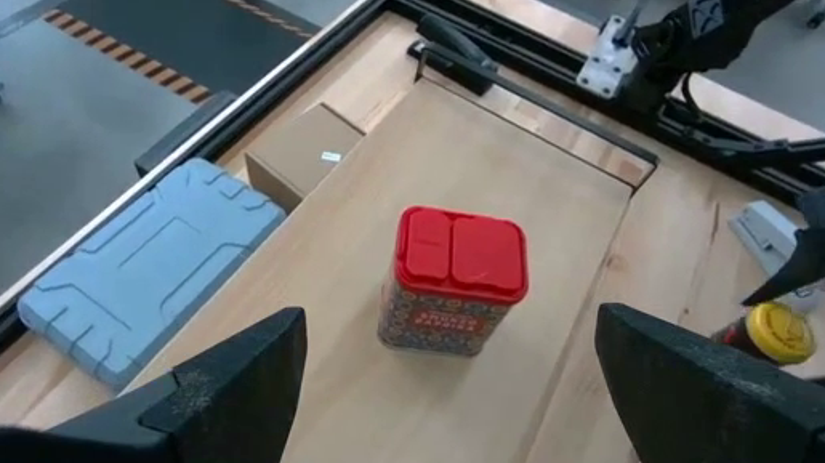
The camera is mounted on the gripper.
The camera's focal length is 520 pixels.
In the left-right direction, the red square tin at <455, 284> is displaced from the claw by 1.7 centimeters to the right.
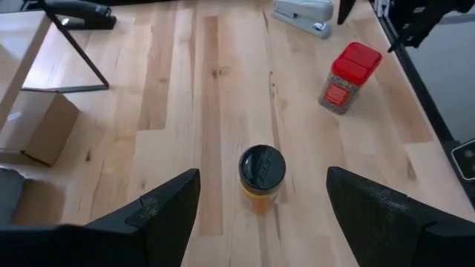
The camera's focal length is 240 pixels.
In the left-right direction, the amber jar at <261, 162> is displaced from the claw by 1.1 centimeters to the right.
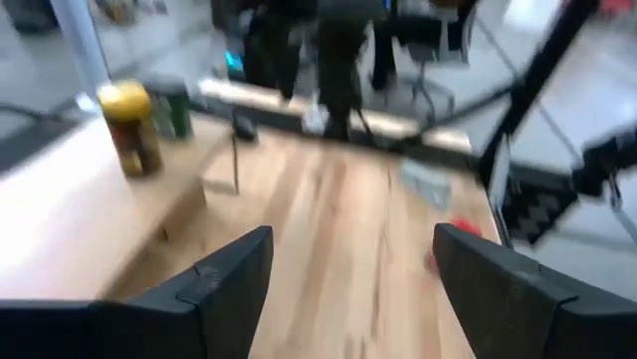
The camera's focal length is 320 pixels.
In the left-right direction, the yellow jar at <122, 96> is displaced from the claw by 22.5 centimeters to the left.
